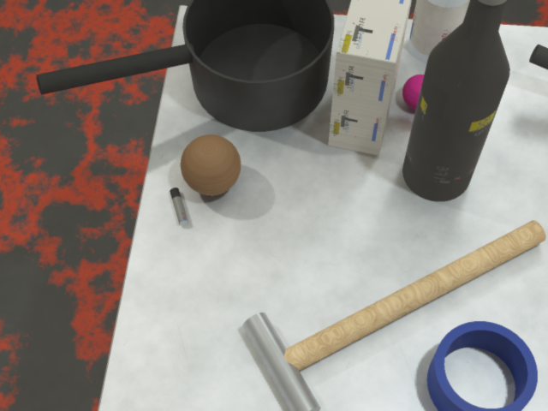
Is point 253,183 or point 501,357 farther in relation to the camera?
point 253,183

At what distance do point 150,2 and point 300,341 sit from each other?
158.4cm

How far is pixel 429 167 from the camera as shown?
0.89m

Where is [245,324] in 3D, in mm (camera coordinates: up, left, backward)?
(-119, 29, -845)

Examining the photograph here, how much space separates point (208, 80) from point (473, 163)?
0.30 metres

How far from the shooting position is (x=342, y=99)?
89.4 cm

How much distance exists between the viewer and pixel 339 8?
220.7 centimetres

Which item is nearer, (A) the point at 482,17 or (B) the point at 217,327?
(A) the point at 482,17

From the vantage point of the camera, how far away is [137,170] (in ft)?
6.45

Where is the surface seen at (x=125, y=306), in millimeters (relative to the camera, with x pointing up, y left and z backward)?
(-106, 155, -877)

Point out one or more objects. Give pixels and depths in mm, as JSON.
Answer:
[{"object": "box", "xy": [366, 73], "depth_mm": 847}, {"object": "pot", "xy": [240, 54], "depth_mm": 1037}, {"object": "ball", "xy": [211, 164], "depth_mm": 890}]

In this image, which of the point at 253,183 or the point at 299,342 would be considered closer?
the point at 299,342

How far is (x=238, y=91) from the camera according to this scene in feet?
3.01

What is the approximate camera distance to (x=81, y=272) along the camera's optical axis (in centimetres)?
183.5

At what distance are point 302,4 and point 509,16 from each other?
4.366 feet

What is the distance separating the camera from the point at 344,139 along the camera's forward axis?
0.96 metres

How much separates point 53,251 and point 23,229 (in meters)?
0.09

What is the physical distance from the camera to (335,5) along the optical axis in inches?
87.08
